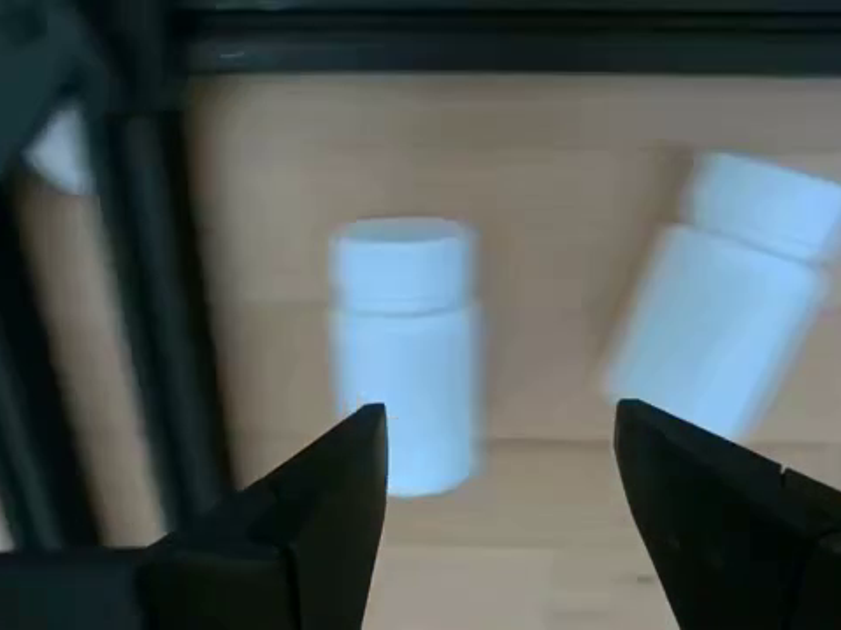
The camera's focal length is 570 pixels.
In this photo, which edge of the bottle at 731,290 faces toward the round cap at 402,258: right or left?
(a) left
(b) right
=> (a)
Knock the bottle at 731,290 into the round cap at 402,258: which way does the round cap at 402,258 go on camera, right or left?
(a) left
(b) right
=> (a)
